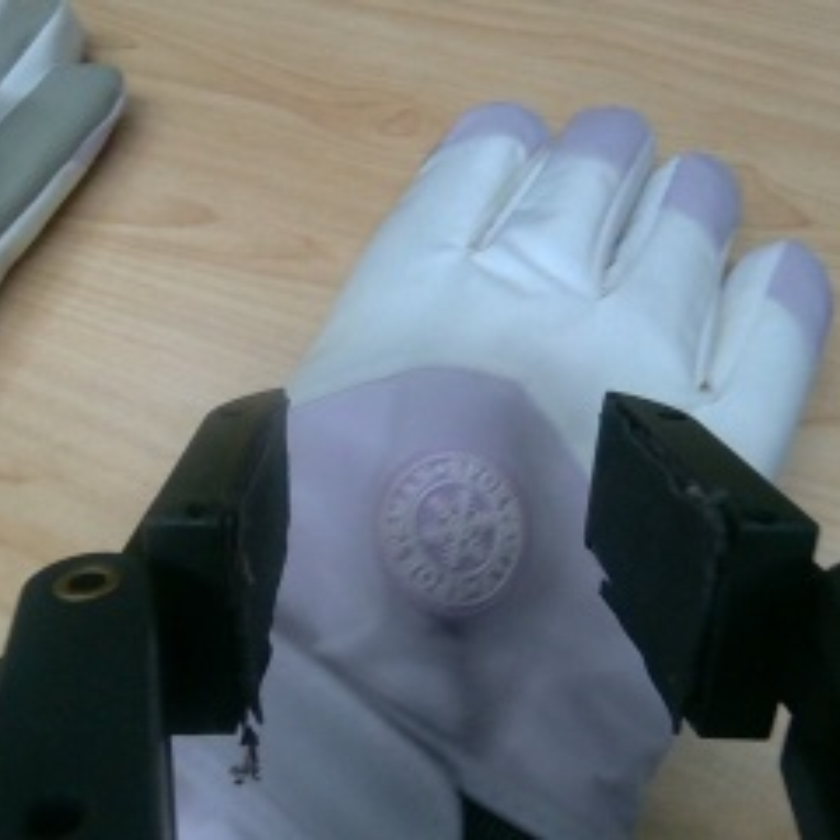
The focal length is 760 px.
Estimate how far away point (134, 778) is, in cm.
4.8
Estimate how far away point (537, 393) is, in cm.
15.1
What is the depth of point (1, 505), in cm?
18.7
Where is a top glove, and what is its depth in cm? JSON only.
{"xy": [540, 295], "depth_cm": 16.7}
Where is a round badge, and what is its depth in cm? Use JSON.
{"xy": [453, 509], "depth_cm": 13.8}
